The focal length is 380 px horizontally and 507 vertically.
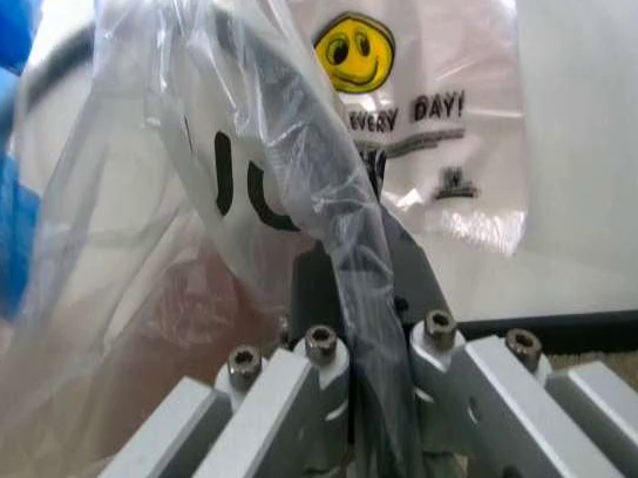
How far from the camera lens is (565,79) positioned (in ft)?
1.19

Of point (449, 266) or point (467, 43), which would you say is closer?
point (467, 43)

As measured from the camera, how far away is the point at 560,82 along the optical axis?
1.198ft

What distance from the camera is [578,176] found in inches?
15.74

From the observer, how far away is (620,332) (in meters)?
0.46

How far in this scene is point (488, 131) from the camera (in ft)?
1.13

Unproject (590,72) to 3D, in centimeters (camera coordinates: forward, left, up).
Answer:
(35.5, -25.2, 11.6)

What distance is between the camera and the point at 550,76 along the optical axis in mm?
365

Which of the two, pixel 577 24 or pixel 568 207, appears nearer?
pixel 577 24

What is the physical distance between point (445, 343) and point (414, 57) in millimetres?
306

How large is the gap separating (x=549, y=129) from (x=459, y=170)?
3.85 inches

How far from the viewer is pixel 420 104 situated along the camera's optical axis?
37.2cm

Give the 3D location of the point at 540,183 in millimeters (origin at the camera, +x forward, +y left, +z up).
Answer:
(412, -237, 45)

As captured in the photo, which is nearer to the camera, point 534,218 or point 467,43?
point 467,43

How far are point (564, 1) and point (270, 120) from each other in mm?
351

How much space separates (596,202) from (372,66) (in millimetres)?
262

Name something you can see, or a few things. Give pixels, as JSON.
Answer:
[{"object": "bag", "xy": [352, 258]}]

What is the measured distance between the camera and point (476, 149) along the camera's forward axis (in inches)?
14.19
